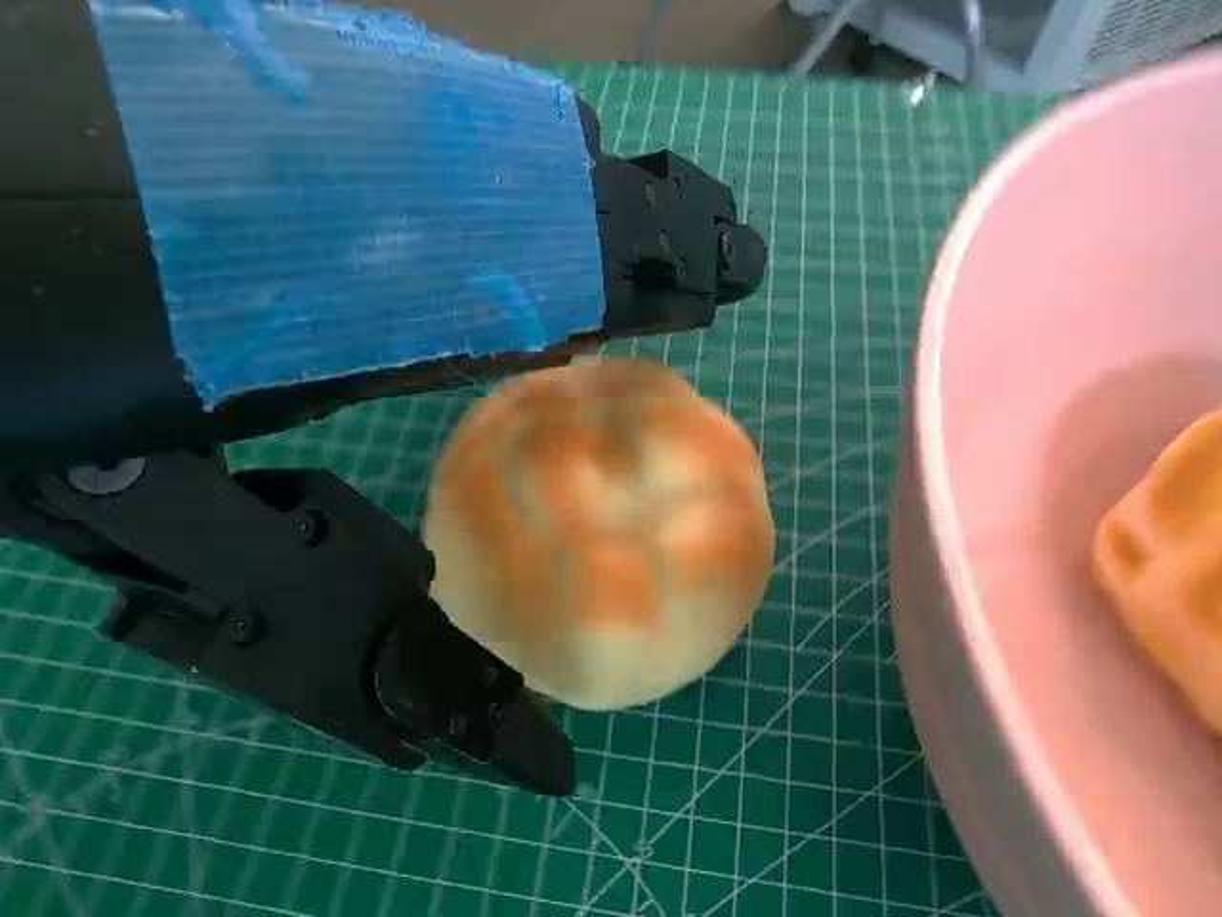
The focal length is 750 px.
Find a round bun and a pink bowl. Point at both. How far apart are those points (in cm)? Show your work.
Round bun: pixel (600, 533), depth ~ 13.6 cm
Pink bowl: pixel (1072, 344), depth ~ 15.7 cm
Offset across the image ~ 10.6 cm
Depth offset = 15.7 - 13.6 = 2.1 cm
Total distance = sqrt(offset across the image**2 + depth offset**2) = sqrt(10.6**2 + 2.1**2) = 10.8 cm
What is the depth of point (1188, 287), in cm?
15.7
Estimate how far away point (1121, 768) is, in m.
0.147
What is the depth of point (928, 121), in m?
0.281
